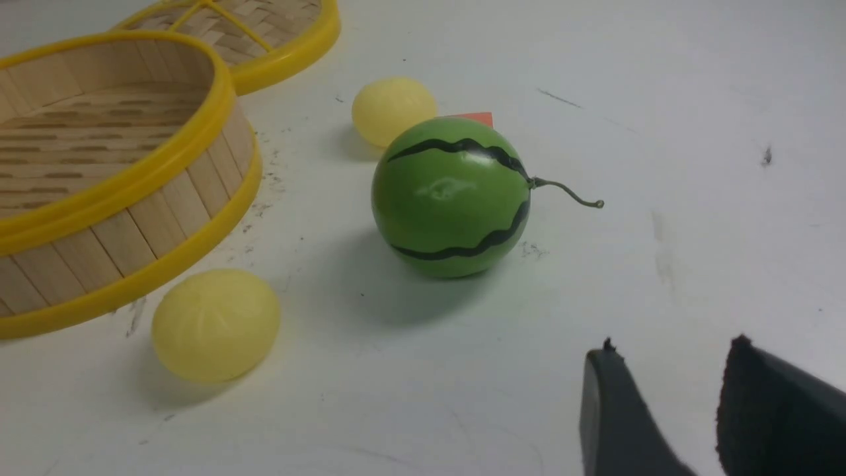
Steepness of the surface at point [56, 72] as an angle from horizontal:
83 deg
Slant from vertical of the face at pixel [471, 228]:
11 deg
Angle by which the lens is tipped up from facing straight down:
48 deg
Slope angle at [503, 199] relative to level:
70 deg
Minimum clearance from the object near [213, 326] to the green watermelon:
5.5 cm
